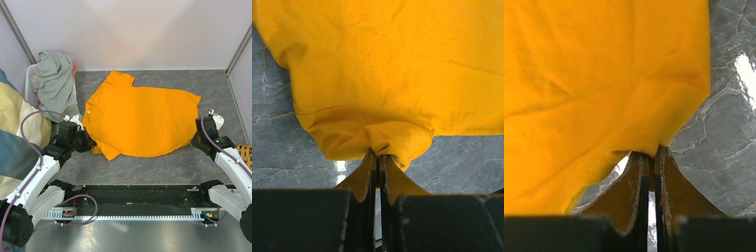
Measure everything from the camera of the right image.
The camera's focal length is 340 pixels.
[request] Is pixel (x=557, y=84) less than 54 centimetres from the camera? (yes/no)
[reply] Yes
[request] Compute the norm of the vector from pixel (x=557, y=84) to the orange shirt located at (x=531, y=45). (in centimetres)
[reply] About 3.3 centimetres
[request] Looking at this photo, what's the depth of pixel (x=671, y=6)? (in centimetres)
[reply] About 20.6 centimetres
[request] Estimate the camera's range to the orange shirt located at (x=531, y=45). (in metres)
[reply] About 0.235 metres
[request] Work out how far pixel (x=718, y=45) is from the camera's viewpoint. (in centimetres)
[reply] About 20.9 centimetres
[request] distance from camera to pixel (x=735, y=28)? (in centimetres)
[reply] About 20.5 centimetres
